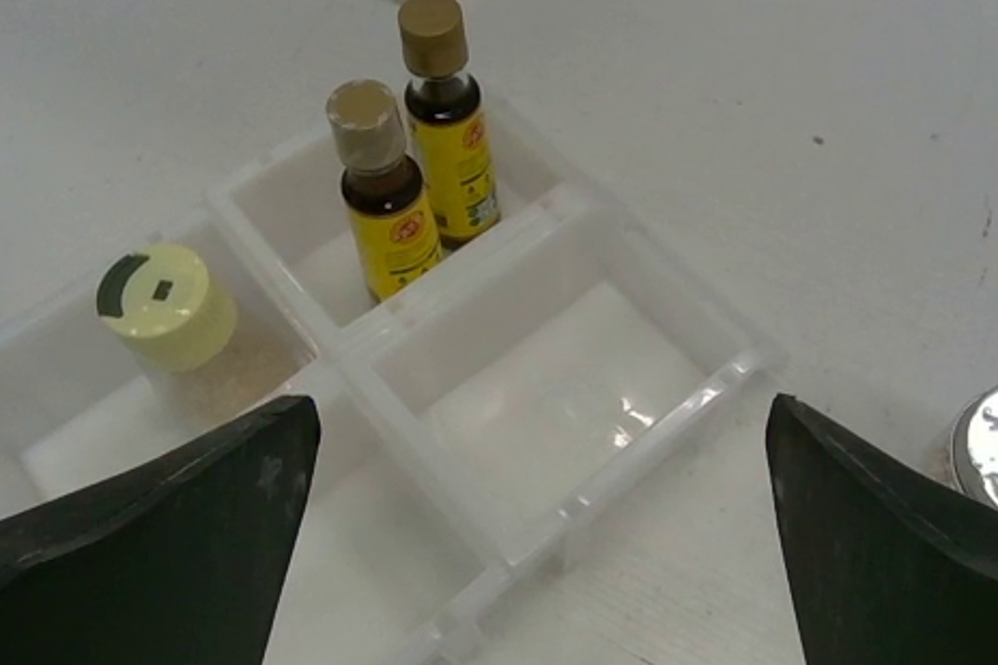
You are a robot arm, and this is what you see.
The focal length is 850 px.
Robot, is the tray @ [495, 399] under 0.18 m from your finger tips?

no

